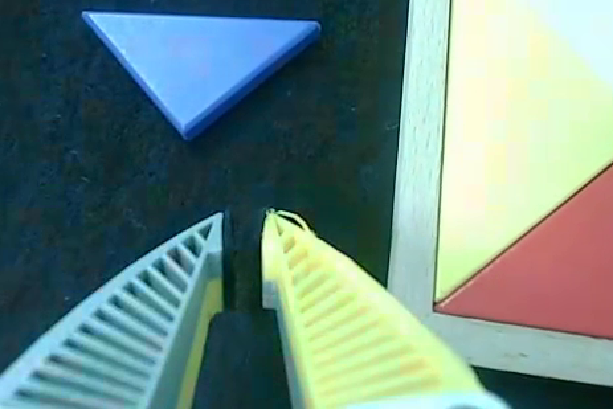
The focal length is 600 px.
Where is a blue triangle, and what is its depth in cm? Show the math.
Position in the image: (195, 64)
Endpoints: (196, 134), (201, 18)
Span in pixels = sqrt((201 - 196)^2 + (134 - 18)^2) = 116 px
Real span: about 3.1 cm
Depth = focal length * real span / span in pixels = 600 * 3.1 / 116 = 16.0 cm
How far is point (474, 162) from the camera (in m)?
0.150
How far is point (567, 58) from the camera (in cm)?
15.6
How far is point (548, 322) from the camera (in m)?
0.139
